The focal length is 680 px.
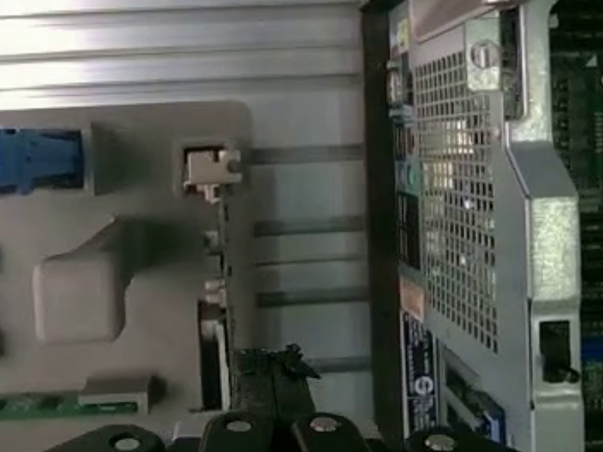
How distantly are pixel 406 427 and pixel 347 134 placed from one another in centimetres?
16.2

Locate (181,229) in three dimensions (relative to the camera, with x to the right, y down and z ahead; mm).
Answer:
(-66, 2, 369)

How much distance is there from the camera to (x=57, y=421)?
36.8 cm

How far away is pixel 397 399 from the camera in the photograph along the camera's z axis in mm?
381

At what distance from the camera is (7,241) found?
35.5 centimetres

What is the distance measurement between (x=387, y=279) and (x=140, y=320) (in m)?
0.136

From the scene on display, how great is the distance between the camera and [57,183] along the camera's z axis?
0.958ft

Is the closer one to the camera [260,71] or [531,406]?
[531,406]

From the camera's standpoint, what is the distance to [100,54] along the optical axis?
0.357 metres

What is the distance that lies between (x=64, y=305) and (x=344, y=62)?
0.215m

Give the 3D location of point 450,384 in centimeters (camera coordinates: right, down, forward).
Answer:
(7.7, 8.2, 37.0)

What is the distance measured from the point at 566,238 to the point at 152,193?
220 mm

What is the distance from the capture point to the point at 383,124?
35.9cm

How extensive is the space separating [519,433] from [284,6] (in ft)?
0.798

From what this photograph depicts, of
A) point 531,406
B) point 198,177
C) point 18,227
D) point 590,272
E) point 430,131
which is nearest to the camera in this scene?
point 531,406

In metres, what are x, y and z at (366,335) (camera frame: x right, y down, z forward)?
(0.036, 0.061, 0.394)

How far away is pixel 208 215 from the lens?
37.0 centimetres

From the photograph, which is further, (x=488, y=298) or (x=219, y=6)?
(x=219, y=6)

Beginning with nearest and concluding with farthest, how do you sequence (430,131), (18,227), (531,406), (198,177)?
(531,406) < (198,177) < (430,131) < (18,227)

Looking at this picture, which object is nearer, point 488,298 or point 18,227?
point 488,298

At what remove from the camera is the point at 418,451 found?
105 mm

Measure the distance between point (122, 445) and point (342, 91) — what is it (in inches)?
11.77

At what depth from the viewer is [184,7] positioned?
14.13 inches
